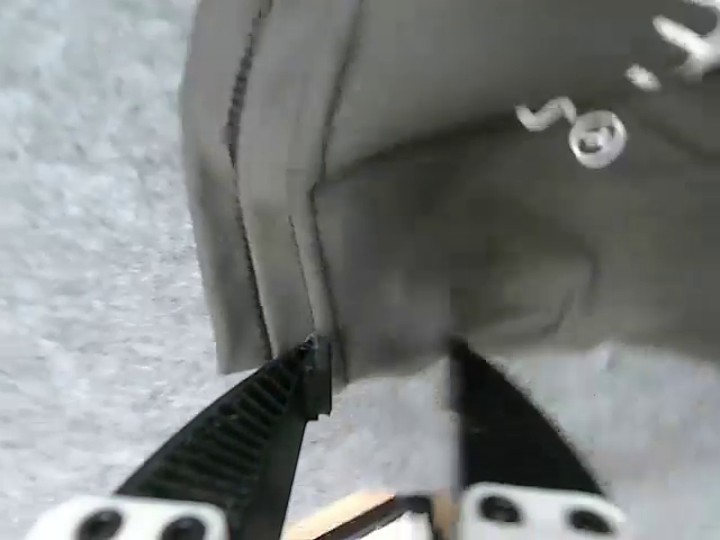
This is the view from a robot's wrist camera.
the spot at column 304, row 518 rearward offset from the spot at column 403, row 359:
64 mm
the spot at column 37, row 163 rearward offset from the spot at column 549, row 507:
41 mm
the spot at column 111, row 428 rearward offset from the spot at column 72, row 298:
33 mm
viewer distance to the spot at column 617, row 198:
126 mm
